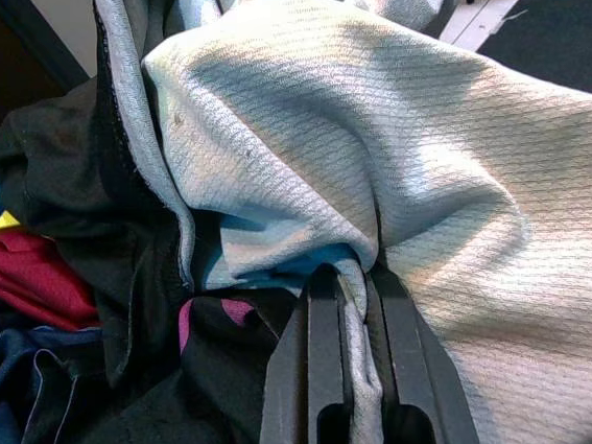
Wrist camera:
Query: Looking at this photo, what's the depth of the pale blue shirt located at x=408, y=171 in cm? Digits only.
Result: 9.1
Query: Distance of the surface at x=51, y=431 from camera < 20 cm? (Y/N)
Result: Y.
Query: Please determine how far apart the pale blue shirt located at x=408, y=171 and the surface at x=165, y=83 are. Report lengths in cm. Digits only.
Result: 5.6
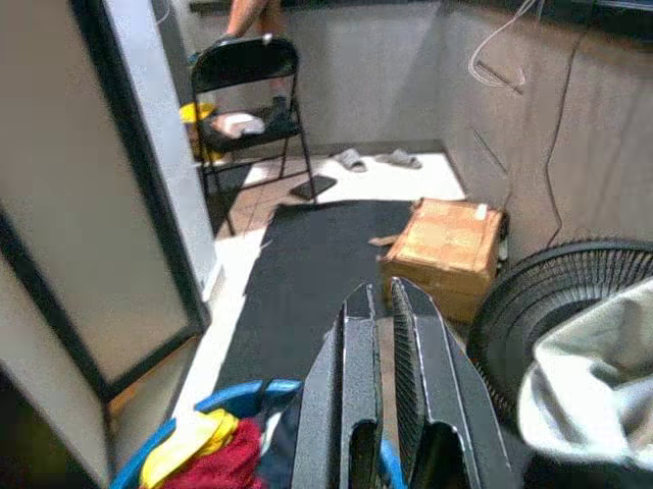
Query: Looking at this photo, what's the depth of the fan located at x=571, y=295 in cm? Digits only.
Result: 57.9
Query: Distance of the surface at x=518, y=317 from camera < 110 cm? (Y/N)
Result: Y.
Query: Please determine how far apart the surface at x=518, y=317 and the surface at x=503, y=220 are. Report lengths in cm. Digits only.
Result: 86.7
